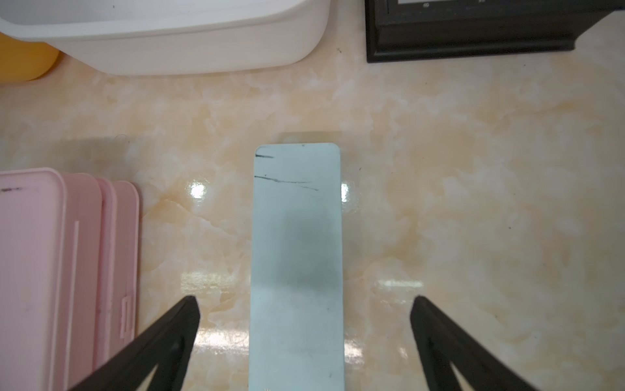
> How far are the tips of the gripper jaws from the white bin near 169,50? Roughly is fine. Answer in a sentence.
The gap between the jaw tips and the white bin near 169,50 is about 0.18 meters.
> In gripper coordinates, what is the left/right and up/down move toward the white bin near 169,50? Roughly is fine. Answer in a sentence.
In the gripper's own frame, pointing the fingers straight at the white bin near 169,50 calls for a shift of 0.10 meters to the left and 0.10 meters up.
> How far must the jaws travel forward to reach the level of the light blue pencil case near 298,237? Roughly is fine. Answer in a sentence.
The forward offset of the light blue pencil case near 298,237 from the gripper's fingertips along the approach axis is 0.06 meters.
